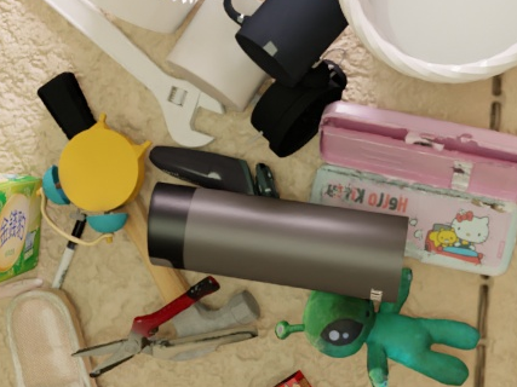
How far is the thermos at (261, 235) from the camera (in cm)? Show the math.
Edges: (147, 224), (404, 260)
True span across the line of sight ≈ 24.7 cm
Span in the image = √((404 - 147)² + (260 - 224)²) = 260 px
Focal length ≈ 1110 px
Distance from the camera = focal length · true span / span in the image = 1110 · 24.7 / 260 = 105.5 cm
